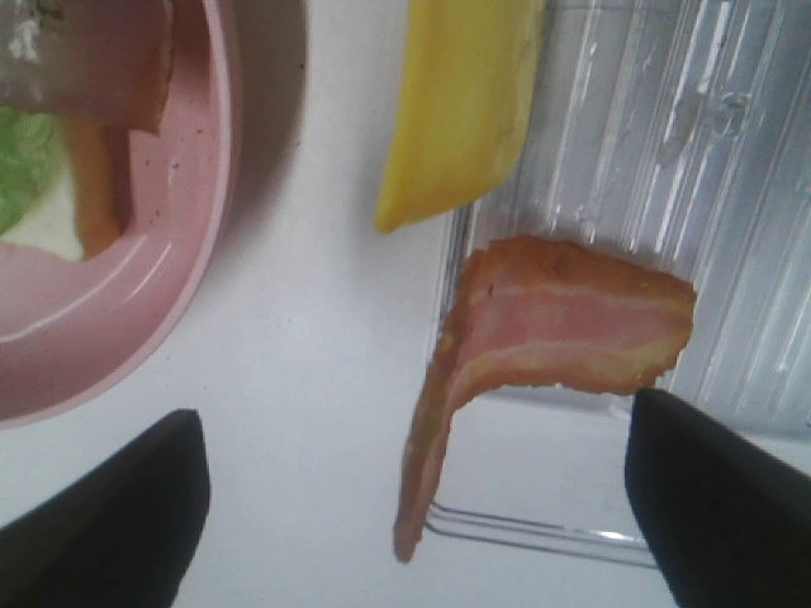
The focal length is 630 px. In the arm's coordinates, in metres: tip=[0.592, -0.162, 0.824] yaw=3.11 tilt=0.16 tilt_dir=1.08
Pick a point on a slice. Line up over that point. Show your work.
Slice: at (548, 313)
Going straight down, the gripper lands at: (419, 255)
Error right in the image ≈ 0.037 m
Error up in the image ≈ -0.009 m
Image right, in the arm's axes = (cos(yaw), sin(yaw)) = (cos(3.11), sin(3.11)) = (-1.000, 0.032)
Image up, in the arm's axes = (-sin(yaw), cos(yaw)) = (-0.032, -1.000)
Move = error right * image right + error up * image up = 0.037 * (-1.000, 0.032) + (-0.009) * (-0.032, -1.000) = (-0.037, 0.010) m
Goal = tip + move = (0.592, -0.162) + (-0.037, 0.010) = (0.555, -0.152) m
Distance to move = sqrt((-0.037)^2 + 0.010^2) = 0.038 m
Lined up to begin with (within 0.02 m)? 0.038 >= 0.02, so no
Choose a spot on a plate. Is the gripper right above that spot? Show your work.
Plate: at (80, 323)
Going straight down, the gripper lands at: (419, 255)
Error right in the image ≈ -0.104 m
Error up in the image ≈ -0.024 m
Image right, in the arm's axes = (cos(yaw), sin(yaw)) = (cos(3.11), sin(3.11)) = (-1.000, 0.032)
Image up, in the arm's axes = (-sin(yaw), cos(yaw)) = (-0.032, -1.000)
Move = error right * image right + error up * image up = -0.104 * (-1.000, 0.032) + (-0.024) * (-0.032, -1.000) = (0.105, 0.021) m
Goal = tip + move = (0.592, -0.162) + (0.105, 0.021) = (0.697, -0.141) m
Distance to move = sqrt(0.105^2 + 0.021^2) = 0.107 m
Lined up (within 0.02 m)? 0.107 >= 0.02, so no
